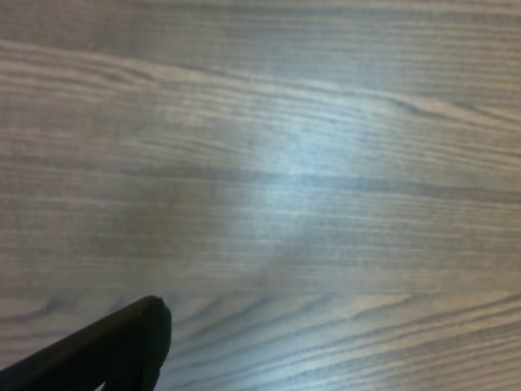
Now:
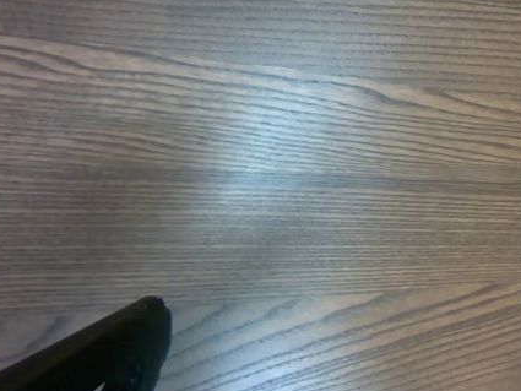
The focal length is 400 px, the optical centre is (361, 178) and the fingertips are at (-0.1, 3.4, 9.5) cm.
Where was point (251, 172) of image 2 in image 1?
[292, 175]
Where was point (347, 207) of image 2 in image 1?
[379, 211]
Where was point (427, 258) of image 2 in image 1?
[455, 263]
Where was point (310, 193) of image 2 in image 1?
[346, 196]
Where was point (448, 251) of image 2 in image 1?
[476, 258]
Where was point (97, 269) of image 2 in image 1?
[155, 257]
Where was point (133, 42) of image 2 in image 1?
[195, 58]
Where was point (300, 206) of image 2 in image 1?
[337, 208]
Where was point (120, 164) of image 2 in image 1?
[180, 164]
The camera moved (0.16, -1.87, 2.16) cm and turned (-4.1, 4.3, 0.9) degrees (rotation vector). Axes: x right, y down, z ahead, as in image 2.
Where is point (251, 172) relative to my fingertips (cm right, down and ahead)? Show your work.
Match in image 1: (292, 175)
Lens distortion: small
With the camera's turn undone = (292, 175) rotated by (4.1, -4.3, -0.9) degrees = (260, 147)
Shift in y = 147 - 172 = -25 px
Pixels from centre = 147 - 178 = -31 px
Depth = (focal length * move down - pixels from centre * move ahead) / shift = (400 * (-1.87) - (-31) * 2.16) / (-25) = (-748 - (-66.96)) / (-25) = -681.04 / (-25) = 27.2 cm
Right of the camera = (x - centre x) * depth / focal length = (251 - 361) * 27.2 / 400 = -7.5 cm
Down from the camera = (y - centre y) * depth / focal length = (172 - 178) * 27.2 / 400 = -0.4 cm
From the fingertips = (right, down, depth) - fingertips = (-7.5, -0.4, 27.2) - (-0.1, 3.4, 9.5) = (-7.4, -3.8, 17.7) cm
Would the fingertips close on that exact spot? no
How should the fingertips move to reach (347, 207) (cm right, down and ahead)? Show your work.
Match in image 1: (379, 211)
Lens distortion: small
With the camera's turn undone = (379, 211) rotated by (4.1, -4.3, -0.9) degrees = (349, 182)
Shift in y = 182 - 207 = -25 px
Pixels from centre = 182 - 178 = 4 px
Depth = (focal length * move down - pixels from centre * move ahead) / shift = (400 * (-1.87) - 4 * 2.16) / (-25) = (-748 - 8.64) / (-25) = -756.64 / (-25) = 30.3 cm
Right of the camera = (x - centre x) * depth / focal length = (347 - 361) * 30.3 / 400 = -1.1 cm
Down from the camera = (y - centre y) * depth / focal length = (207 - 178) * 30.3 / 400 = 2.2 cm
From the fingertips = (right, down, depth) - fingertips = (-1.1, 2.2, 30.3) - (-0.1, 3.4, 9.5) = (-1.0, -1.2, 20.8) cm
Would the fingertips close on that exact spot? no
